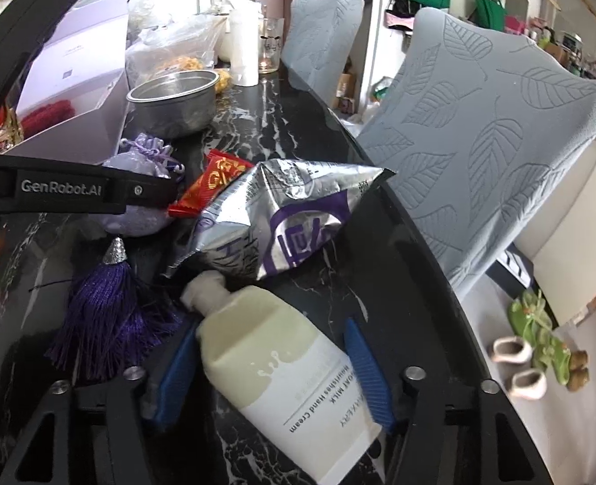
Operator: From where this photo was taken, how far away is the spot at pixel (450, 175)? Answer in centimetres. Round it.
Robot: 37
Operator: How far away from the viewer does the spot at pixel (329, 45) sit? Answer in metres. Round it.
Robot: 0.52
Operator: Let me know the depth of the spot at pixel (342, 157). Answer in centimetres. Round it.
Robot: 24
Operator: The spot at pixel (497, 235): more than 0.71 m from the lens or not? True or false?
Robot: False.
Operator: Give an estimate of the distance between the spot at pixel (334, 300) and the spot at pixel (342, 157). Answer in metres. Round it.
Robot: 0.14
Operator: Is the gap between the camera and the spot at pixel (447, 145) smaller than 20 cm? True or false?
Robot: False.
